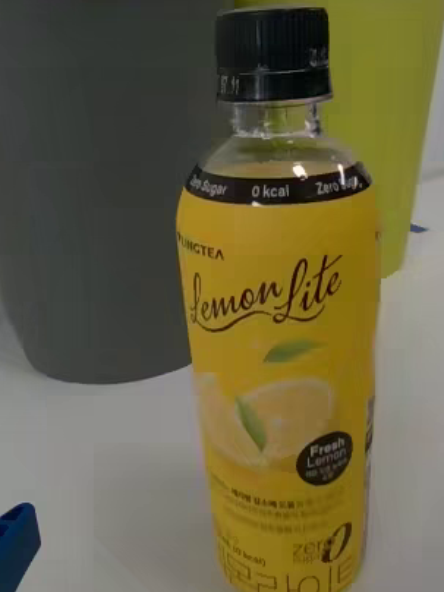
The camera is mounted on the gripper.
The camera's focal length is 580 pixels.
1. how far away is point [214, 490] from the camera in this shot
21.0 cm.
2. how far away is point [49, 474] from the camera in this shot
31.0 cm.
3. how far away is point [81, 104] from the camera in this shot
30.2 cm.
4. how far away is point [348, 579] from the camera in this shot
21.6 cm.
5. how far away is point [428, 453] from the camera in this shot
29.3 cm.
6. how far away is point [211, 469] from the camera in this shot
20.5 cm.
